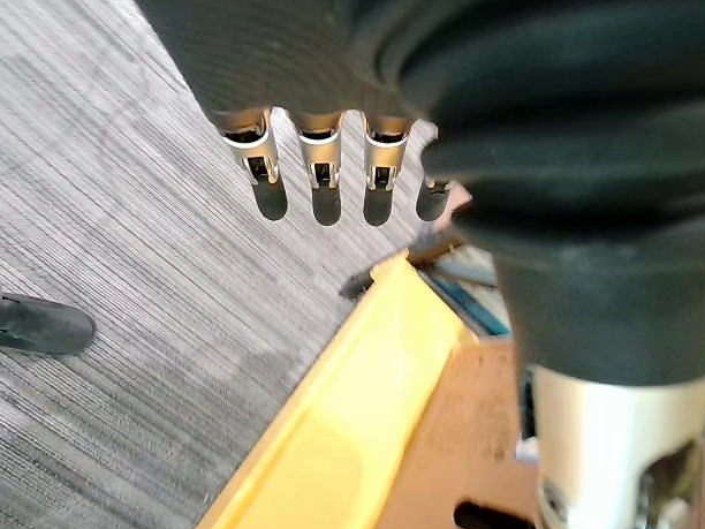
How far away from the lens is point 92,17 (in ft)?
1.957

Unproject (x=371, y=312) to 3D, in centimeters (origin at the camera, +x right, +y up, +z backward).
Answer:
(2.6, -6.6, -46.7)

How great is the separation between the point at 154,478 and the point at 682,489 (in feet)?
1.897

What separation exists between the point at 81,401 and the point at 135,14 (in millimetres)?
646

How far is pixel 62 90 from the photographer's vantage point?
0.545m

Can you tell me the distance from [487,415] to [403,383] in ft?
0.381

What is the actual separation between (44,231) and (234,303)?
0.882 feet

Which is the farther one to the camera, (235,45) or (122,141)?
(122,141)

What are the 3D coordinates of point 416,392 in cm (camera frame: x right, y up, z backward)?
(8.6, -17.2, -45.8)

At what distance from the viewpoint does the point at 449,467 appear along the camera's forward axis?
0.358 meters

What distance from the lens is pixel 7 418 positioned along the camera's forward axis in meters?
0.415

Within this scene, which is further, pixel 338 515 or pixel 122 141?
pixel 122 141

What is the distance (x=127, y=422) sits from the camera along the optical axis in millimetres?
466

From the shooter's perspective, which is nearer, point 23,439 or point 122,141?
point 23,439

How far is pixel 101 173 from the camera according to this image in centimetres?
54.2

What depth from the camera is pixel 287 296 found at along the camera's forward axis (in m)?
0.621

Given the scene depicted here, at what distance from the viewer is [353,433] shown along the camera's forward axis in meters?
0.405
